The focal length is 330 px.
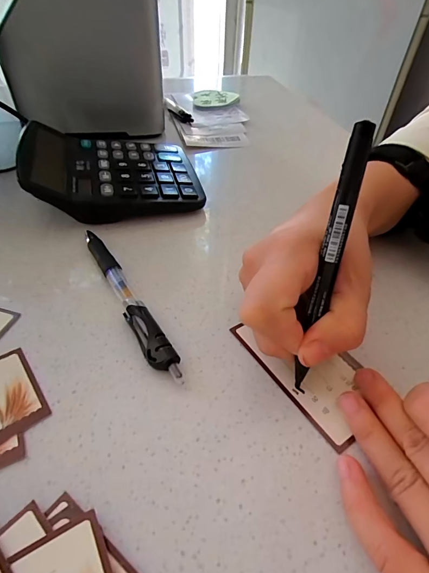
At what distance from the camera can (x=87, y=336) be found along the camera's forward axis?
20.0 centimetres

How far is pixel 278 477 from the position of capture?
14.9cm

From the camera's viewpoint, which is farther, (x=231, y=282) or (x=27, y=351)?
(x=231, y=282)

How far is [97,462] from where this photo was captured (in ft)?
0.49

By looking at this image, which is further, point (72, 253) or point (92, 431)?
point (72, 253)

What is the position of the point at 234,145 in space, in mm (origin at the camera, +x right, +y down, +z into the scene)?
(24, -164, 395)

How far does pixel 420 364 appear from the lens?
19.2 cm

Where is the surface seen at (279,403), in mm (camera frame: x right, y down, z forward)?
(35, 62, 174)

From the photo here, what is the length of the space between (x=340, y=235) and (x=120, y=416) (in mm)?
138

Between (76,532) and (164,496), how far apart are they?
36 millimetres

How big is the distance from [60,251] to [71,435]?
145mm

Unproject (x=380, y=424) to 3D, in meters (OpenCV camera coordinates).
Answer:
(0.078, 0.065, 0.154)

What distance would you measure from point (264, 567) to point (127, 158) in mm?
310

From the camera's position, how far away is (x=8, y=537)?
12.6cm

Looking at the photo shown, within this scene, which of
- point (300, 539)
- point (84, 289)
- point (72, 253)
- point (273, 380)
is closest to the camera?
point (300, 539)

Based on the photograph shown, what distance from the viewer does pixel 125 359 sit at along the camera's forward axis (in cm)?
18.9

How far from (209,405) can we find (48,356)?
0.317 feet

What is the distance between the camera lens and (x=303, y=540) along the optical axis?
5.22 inches

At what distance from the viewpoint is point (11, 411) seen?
165 millimetres

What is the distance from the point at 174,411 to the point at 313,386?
0.08 meters

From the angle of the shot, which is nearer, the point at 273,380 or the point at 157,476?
the point at 157,476

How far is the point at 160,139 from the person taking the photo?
40.3 centimetres

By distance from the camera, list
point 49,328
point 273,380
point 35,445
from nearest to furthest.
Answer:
point 35,445, point 273,380, point 49,328
